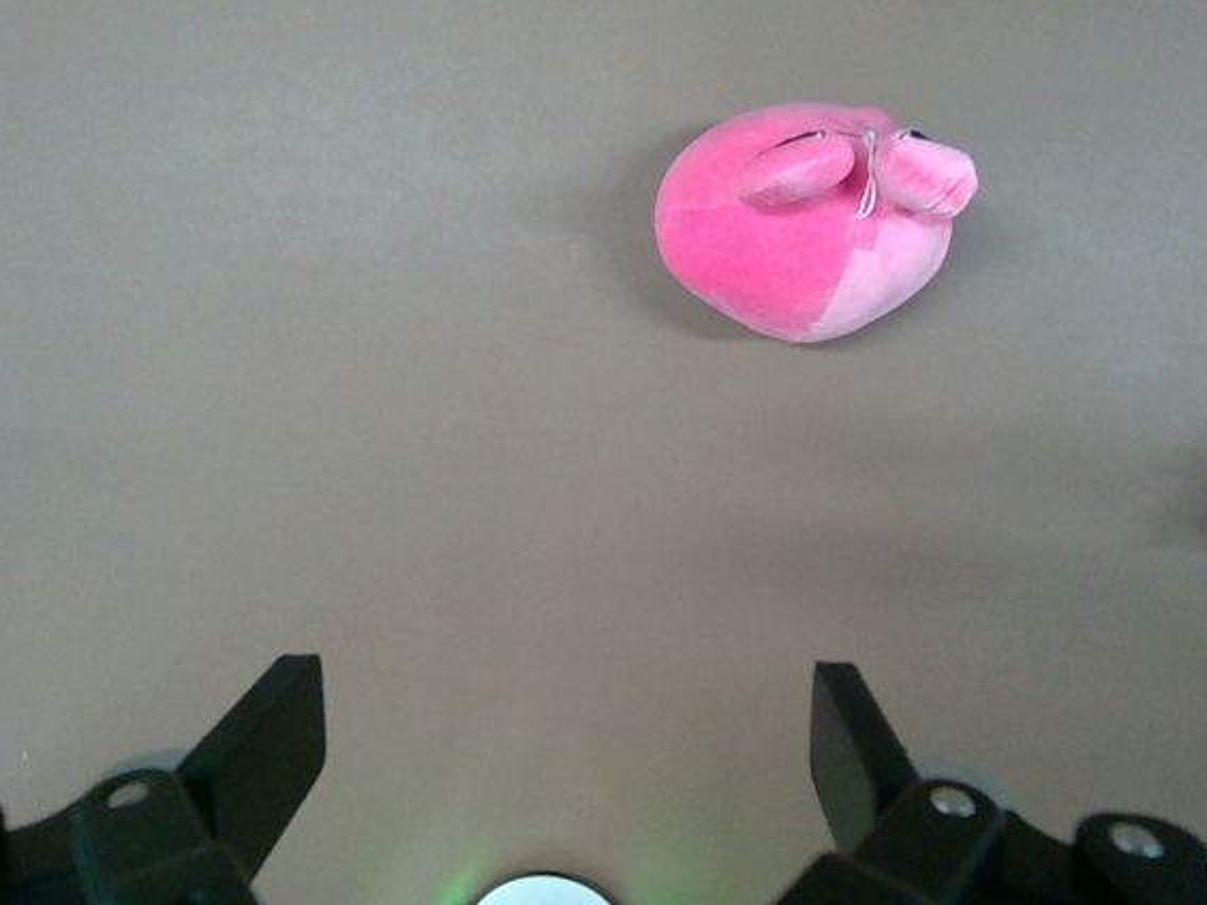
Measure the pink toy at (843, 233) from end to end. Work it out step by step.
Real span ≈ 17.5 cm
Edge pixels: (683, 151), (930, 278)
Span in pixels = √((930 - 683)² + (278 - 151)²) = 278 px
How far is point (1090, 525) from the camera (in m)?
0.618
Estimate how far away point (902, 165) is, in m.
0.424
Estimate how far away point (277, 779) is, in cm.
13.4
